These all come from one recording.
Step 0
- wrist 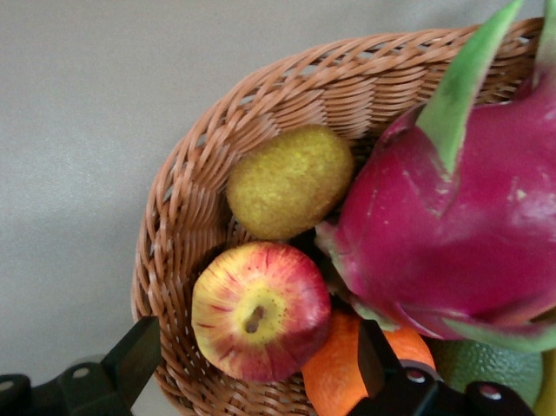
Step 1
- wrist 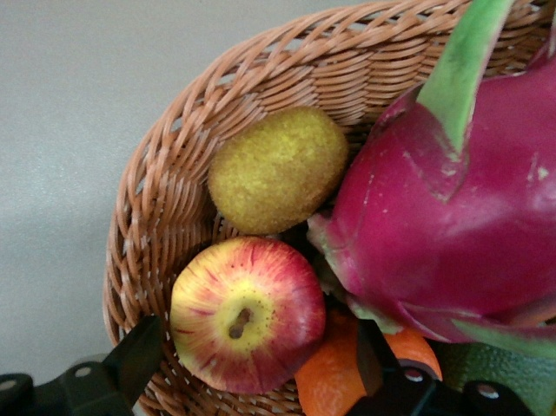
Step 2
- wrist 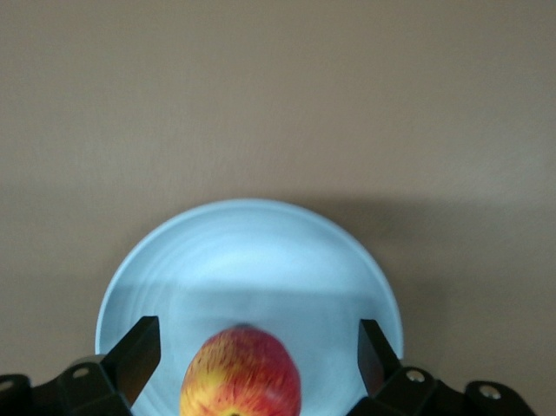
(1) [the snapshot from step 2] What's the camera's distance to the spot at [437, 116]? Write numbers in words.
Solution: twenty-four centimetres
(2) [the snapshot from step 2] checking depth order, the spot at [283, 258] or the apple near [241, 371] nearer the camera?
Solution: the apple near [241, 371]
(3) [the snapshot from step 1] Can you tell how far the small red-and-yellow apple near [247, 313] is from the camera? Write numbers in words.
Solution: fourteen centimetres
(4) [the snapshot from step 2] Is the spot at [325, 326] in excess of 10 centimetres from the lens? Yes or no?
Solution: yes
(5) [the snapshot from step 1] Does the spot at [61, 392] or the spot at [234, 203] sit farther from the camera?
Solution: the spot at [234, 203]
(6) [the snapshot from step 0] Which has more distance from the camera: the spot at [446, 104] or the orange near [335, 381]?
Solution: the orange near [335, 381]
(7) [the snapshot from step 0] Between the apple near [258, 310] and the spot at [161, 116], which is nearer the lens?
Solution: the apple near [258, 310]
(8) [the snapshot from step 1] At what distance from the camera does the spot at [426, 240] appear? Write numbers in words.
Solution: eleven centimetres
